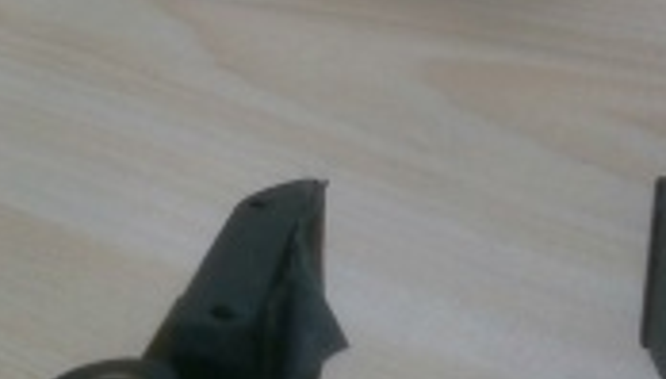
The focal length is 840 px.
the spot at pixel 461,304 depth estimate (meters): 0.16
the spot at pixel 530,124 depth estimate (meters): 0.18
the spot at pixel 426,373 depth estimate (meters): 0.16
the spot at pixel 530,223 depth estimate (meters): 0.17
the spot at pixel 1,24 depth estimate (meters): 0.26
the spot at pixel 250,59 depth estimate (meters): 0.22
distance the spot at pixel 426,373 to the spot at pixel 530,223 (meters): 0.04
